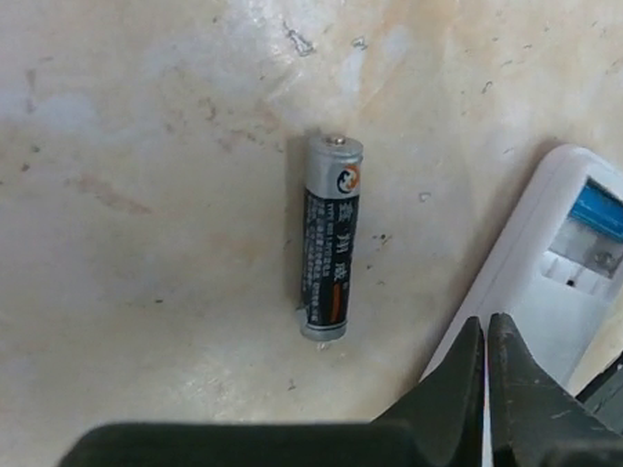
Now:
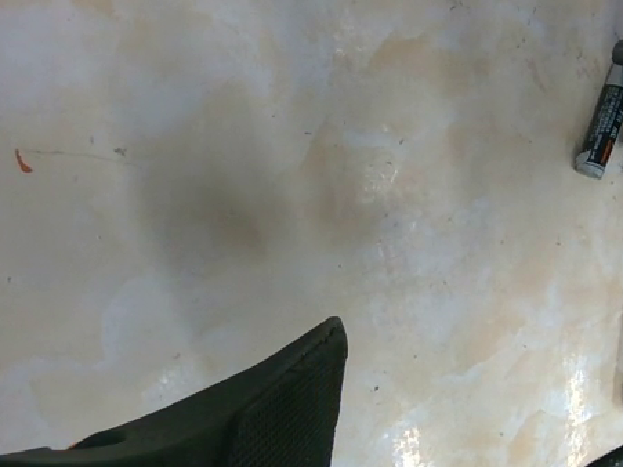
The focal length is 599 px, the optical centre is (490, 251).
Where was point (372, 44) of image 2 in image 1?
out of view
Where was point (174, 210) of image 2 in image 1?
out of view
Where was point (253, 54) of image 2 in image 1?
out of view
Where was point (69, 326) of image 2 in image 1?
out of view
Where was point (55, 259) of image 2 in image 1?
out of view
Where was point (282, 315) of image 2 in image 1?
out of view
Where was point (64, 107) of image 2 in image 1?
out of view
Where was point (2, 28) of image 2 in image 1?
out of view
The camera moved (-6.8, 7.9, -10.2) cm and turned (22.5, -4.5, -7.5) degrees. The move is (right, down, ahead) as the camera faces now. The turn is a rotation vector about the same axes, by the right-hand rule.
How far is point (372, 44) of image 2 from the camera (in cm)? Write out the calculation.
In image 1: out of view, so can't triangulate
Depth ≈ 16.3 cm
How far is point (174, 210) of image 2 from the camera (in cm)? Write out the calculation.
In image 1: out of view, so can't triangulate
Depth ≈ 14.5 cm
